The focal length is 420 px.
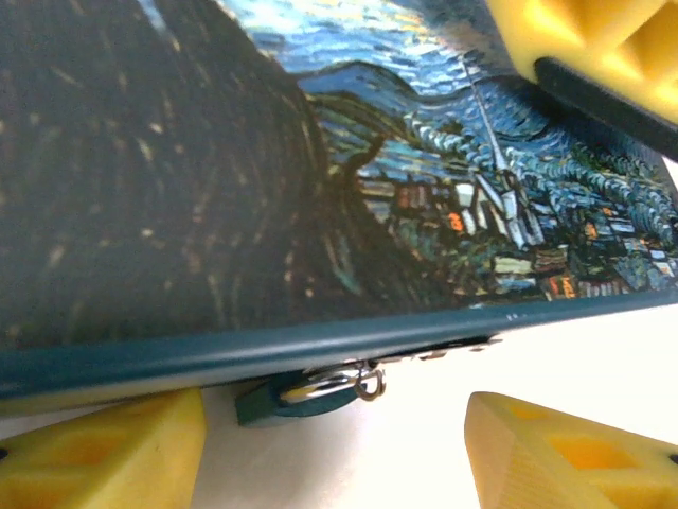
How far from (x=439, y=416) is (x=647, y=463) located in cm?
7.7

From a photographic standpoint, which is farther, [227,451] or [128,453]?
[227,451]

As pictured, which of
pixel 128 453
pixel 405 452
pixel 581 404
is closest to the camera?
pixel 128 453

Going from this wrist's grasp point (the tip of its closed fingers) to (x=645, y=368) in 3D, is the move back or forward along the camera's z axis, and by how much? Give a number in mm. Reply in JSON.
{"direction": "forward", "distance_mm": 115}

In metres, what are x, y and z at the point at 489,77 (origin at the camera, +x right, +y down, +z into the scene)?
(0.032, -0.036, 0.084)

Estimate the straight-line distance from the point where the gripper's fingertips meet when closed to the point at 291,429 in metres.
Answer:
0.024

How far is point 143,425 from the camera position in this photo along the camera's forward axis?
72 millimetres

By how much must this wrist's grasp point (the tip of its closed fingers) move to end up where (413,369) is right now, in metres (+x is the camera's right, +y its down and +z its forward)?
(0.026, 0.003, 0.044)

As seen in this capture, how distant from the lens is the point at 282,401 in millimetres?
92

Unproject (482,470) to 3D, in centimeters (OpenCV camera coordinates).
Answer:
(3.1, 4.4, 8.5)

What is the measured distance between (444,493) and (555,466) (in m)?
0.077

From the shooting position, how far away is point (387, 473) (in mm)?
119

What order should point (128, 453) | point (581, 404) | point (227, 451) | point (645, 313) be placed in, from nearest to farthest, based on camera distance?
point (128, 453), point (227, 451), point (581, 404), point (645, 313)

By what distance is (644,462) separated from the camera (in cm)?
6.2

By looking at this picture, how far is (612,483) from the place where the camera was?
58mm

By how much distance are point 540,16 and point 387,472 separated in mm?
115

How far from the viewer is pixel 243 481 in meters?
0.101

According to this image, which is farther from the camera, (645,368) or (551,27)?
(645,368)

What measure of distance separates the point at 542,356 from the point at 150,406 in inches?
6.08

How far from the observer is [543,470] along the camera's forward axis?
2.43 inches

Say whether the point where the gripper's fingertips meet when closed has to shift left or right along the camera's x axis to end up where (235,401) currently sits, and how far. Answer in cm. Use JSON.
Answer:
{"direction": "left", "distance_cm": 2.5}

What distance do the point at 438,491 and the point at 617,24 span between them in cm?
12.4

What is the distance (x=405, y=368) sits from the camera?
13.7 centimetres

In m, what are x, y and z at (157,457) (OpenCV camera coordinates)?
(-0.030, 0.034, 0.070)

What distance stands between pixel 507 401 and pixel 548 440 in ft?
0.049

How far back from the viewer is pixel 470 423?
0.092 metres

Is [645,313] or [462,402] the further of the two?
[645,313]
